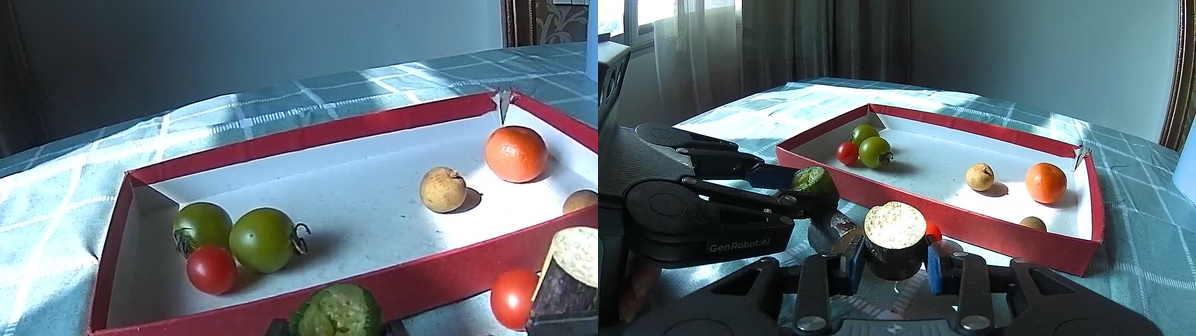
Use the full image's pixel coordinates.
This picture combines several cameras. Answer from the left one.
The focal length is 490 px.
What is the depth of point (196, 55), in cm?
111.6
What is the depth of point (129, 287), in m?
0.251
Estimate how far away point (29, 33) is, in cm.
104.2
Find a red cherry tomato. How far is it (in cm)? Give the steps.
Position in the image: (211, 270)
Edges: (185, 267), (238, 273)
Size in the image = √((238 − 185)² + (273 − 267)²) = 53 px
Physical size ≈ 2.7 cm
Distance = focal length × physical size ÷ size in the image = 490 × 2.7 ÷ 53 = 25.0 cm
